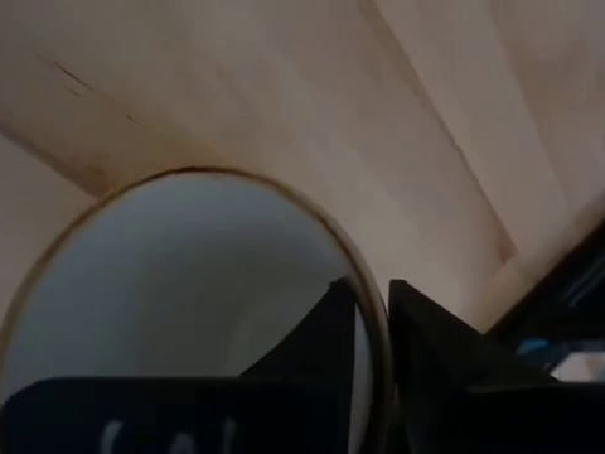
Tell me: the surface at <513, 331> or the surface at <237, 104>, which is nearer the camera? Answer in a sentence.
It's the surface at <237, 104>.
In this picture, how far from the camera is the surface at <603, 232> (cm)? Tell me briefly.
Maybe 28.4 centimetres.
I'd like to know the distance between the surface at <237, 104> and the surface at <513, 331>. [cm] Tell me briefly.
Roughly 24.2 centimetres.
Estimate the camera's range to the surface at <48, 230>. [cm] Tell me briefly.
Close to 17.0 centimetres.
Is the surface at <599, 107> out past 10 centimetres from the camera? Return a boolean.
True
